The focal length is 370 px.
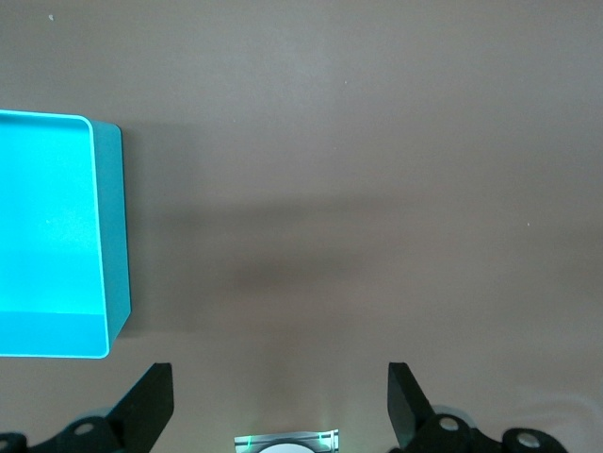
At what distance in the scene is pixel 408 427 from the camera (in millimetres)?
119

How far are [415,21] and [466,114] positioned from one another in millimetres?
149

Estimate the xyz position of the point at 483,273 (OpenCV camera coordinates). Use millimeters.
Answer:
(302, 72, 611)

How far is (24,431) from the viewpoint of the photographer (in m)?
0.64

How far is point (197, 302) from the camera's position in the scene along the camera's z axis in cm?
59.2

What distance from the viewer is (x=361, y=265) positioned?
592 millimetres

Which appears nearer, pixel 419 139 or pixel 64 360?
pixel 419 139

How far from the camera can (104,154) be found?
44.4cm

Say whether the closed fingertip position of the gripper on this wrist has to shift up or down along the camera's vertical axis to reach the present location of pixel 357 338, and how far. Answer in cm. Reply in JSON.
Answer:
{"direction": "down", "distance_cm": 12.4}

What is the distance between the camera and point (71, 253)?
1.804 feet

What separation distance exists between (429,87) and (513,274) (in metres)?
0.34

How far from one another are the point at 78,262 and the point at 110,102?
0.808 feet

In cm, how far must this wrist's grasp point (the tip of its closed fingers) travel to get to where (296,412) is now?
57.9

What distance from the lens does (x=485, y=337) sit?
651 millimetres

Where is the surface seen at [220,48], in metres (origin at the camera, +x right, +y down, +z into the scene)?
(-0.111, -0.241, 0.482)

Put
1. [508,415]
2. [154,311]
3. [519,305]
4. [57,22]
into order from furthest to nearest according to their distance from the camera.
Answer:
[508,415]
[519,305]
[154,311]
[57,22]

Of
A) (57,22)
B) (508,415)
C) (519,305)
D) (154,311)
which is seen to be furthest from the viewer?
(508,415)

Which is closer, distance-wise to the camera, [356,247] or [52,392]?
[356,247]

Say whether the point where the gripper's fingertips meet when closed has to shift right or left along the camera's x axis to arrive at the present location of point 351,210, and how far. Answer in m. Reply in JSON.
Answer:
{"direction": "right", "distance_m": 0.083}

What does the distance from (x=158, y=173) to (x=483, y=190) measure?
492mm

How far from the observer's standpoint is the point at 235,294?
0.59 metres

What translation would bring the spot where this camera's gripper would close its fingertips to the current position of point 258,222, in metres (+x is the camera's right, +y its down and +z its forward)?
(-0.060, -0.075, 0.394)

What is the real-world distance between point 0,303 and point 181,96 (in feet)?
1.42

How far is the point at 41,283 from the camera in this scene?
56.1 centimetres

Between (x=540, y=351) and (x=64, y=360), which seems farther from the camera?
(x=540, y=351)

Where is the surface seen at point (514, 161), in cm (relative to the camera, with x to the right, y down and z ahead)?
(32.3, -10.5, 55.6)

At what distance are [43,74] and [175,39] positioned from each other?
180mm
